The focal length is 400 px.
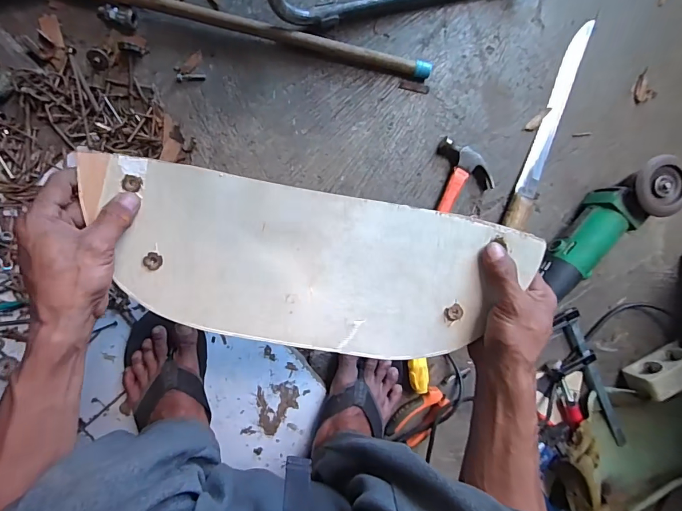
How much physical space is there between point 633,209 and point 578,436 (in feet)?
1.175

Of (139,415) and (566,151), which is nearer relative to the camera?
(139,415)

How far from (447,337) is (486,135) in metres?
0.354

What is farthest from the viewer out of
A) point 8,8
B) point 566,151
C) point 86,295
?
point 566,151

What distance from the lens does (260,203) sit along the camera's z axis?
0.381m

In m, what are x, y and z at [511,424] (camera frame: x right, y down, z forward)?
(0.160, 0.161, 0.393)

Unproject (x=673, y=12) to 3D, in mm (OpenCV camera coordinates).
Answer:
(508, -374, 658)

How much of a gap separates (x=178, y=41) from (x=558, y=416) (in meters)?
0.821

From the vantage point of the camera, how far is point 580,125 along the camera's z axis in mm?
649

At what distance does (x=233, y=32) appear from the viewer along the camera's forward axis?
55.1 cm

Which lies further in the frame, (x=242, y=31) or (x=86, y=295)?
(x=242, y=31)

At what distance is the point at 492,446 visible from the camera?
15.83 inches

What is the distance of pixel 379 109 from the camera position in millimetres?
598

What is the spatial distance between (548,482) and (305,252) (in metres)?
0.602

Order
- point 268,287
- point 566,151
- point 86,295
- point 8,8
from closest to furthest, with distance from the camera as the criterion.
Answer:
point 86,295
point 268,287
point 8,8
point 566,151

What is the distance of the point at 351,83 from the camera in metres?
0.589

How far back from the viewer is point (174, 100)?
54.7 cm

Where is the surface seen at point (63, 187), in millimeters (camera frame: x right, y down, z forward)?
(-232, -57, 314)

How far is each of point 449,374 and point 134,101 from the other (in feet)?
2.039

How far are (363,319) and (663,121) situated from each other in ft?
2.078

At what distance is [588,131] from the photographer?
0.653m

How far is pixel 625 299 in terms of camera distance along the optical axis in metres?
0.690
